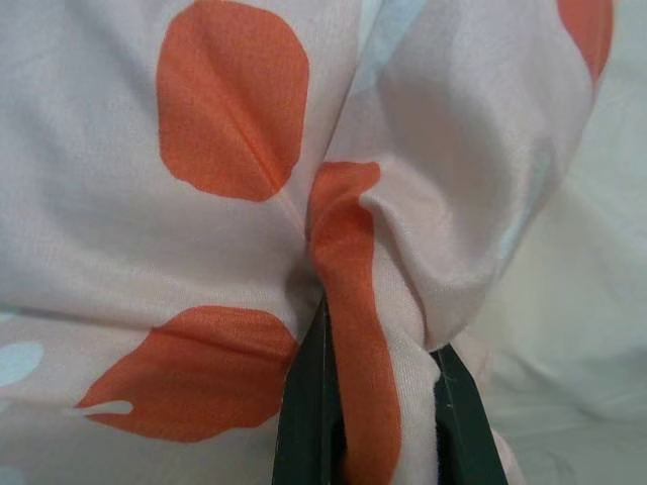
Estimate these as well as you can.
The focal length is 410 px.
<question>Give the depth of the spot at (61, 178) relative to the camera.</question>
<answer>About 0.075 m.</answer>
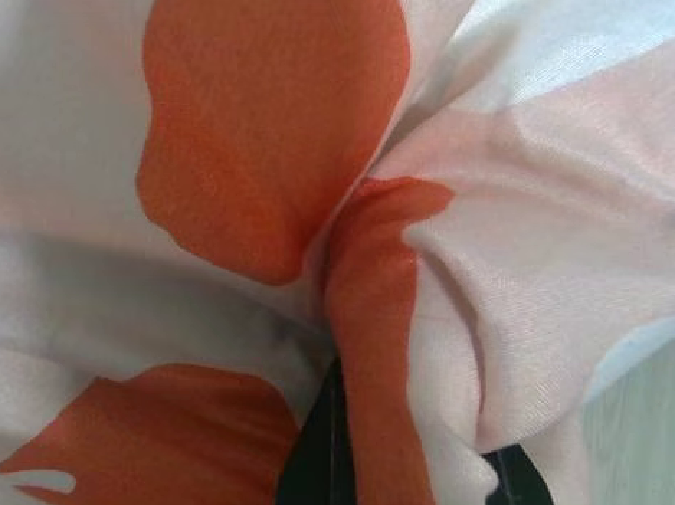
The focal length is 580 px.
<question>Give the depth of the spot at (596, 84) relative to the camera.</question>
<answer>About 0.083 m.</answer>
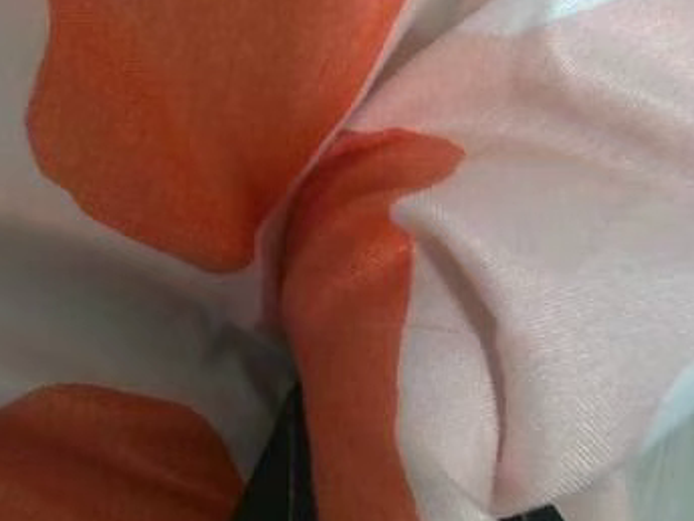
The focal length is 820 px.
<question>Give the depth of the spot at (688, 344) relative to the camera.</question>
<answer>About 0.072 m.</answer>
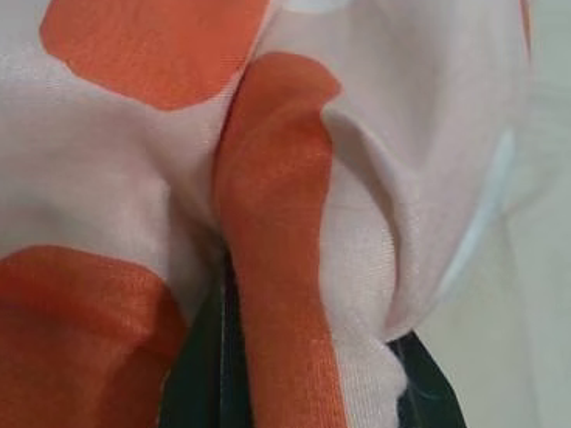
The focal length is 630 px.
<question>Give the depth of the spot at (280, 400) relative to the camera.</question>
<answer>About 0.065 m.</answer>
